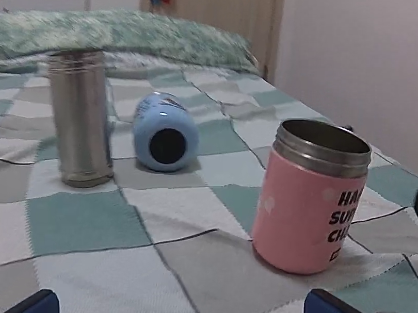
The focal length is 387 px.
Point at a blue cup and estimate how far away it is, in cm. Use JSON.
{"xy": [165, 132], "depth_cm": 43.2}
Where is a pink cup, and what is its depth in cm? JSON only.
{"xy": [311, 205], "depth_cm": 26.2}
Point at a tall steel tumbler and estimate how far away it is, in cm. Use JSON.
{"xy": [80, 119], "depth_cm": 37.9}
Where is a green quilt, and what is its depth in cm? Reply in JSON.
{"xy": [4, 42], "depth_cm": 85.3}
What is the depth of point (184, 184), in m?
0.418
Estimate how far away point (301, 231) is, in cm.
27.3
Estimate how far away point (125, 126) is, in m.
0.567
